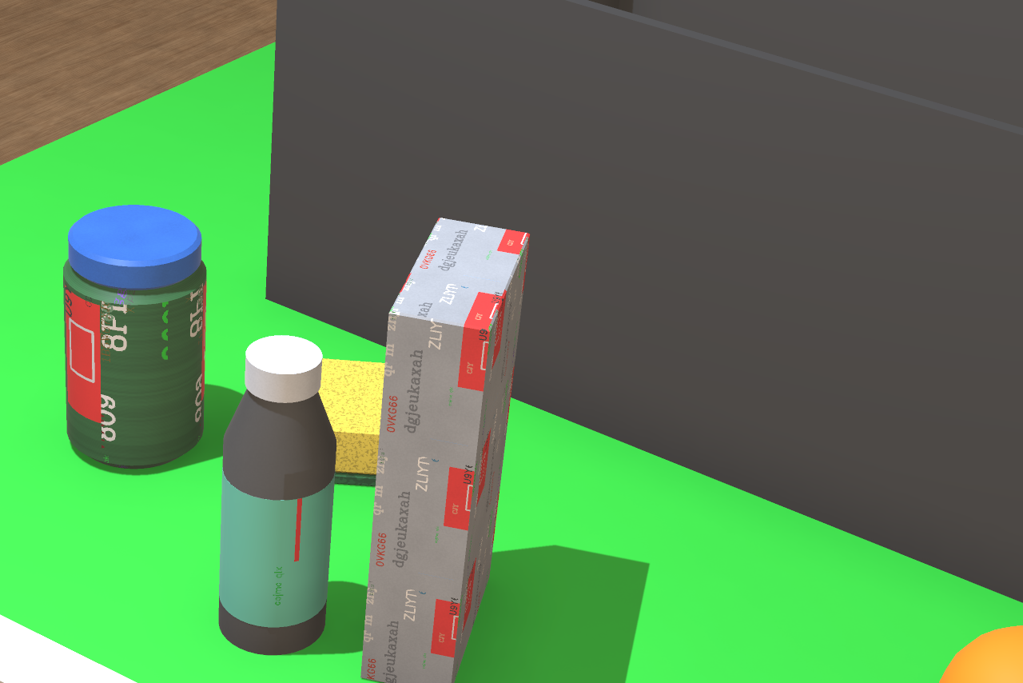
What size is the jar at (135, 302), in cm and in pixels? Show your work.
Real size ≈ 12.4 cm
Edges: (135, 205), (135, 468)
Size in pixels = 468 − 205 = 263 px
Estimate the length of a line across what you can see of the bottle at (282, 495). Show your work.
Real size ≈ 4.5 cm
Edges: (221, 493), (332, 497)
Size in pixels = √((332 − 221)² + (497 − 493)²) = 111 px
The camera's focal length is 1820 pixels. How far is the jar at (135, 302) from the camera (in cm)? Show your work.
Depth = focal length × real size ÷ size in pixels = 1820 × 12.4 ÷ 263 = 85.8 cm
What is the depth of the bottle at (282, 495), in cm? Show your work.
Depth = focal length × real size ÷ size in pixels = 1820 × 4.5 ÷ 111 = 73.8 cm
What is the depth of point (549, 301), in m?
0.92
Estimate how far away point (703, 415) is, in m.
0.90
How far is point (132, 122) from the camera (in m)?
1.21
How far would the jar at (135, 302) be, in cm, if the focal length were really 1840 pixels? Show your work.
Depth = focal length × real size ÷ size in pixels = 1840 × 12.4 ÷ 263 = 86.8 cm
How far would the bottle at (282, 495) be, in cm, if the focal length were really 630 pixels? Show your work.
Depth = focal length × real size ÷ size in pixels = 630 × 4.5 ÷ 111 = 25.5 cm
